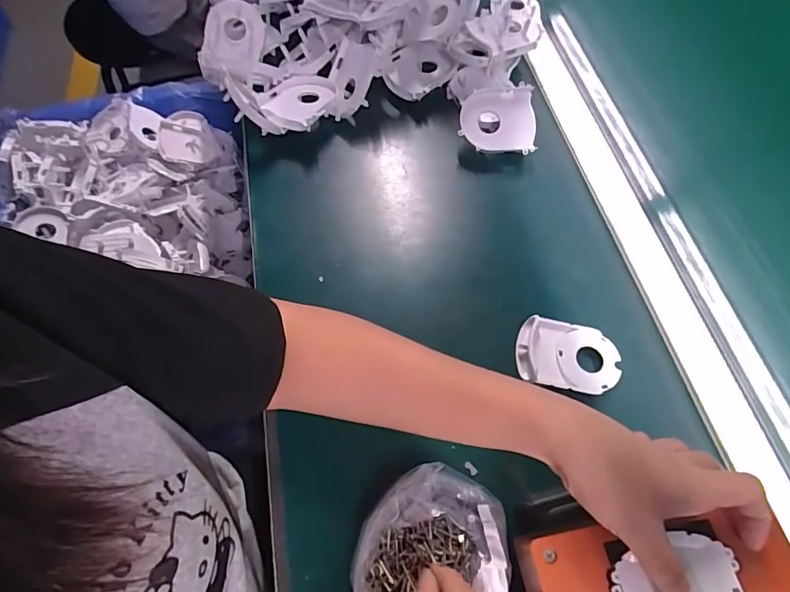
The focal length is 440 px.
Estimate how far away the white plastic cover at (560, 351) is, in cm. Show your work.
Edge pixels: (515, 346), (621, 371)
Real size ≈ 9.3 cm
Size in the image = √((621 − 515)² + (371 − 346)²) = 109 px
Depth = focal length × real size / size in the image = 440 × 9.3 / 109 = 37.5 cm
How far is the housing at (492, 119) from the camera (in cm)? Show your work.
Edge pixels: (459, 120), (535, 120)
Real size ≈ 8.1 cm
Size in the image = 535 − 459 = 76 px
Depth = focal length × real size / size in the image = 440 × 8.1 / 76 = 46.9 cm
